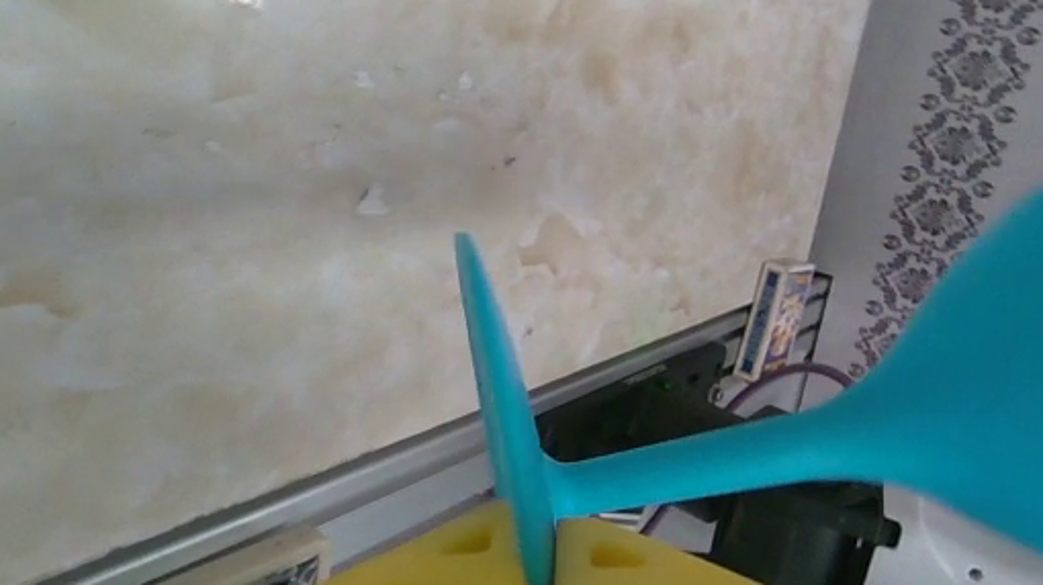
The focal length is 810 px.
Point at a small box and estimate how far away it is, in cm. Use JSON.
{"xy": [782, 297], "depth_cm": 58.2}
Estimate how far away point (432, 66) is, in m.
0.282
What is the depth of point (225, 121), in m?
0.228
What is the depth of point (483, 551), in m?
0.080
